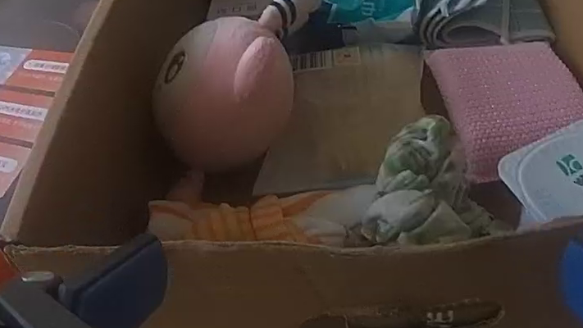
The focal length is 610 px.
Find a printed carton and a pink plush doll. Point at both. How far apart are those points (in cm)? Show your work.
Printed carton: at (6, 103), depth ≈ 51.6 cm
Pink plush doll: at (224, 97), depth ≈ 30.6 cm
Gap across the image ≈ 27.4 cm
Depth gap = 51.6 − 30.6 = 21.0 cm
Straight-line distance = √(gap across the image² + depth gap²) = √(27.4² + 21.0²) = 34.5 cm
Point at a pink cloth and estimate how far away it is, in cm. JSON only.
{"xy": [507, 97], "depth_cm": 35.7}
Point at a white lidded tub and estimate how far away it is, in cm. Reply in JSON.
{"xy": [580, 183], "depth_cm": 26.9}
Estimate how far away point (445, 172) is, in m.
0.299
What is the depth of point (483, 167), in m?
0.330
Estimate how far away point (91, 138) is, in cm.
26.8
